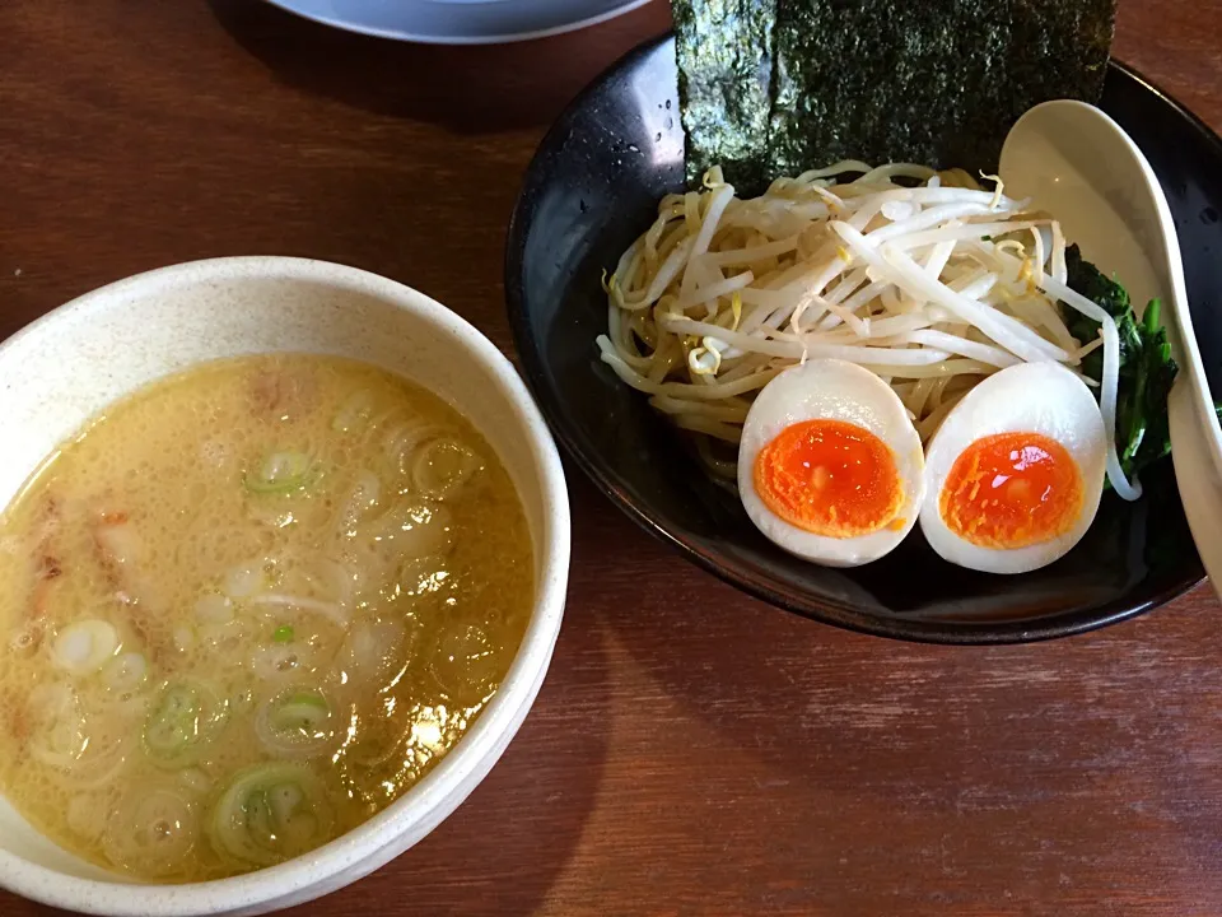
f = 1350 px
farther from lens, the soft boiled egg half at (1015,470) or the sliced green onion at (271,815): soft boiled egg half
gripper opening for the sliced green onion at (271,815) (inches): 1
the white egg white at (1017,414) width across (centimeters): 4
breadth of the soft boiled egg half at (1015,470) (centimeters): 4
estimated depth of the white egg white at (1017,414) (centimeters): 32
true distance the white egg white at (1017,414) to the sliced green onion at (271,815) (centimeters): 19
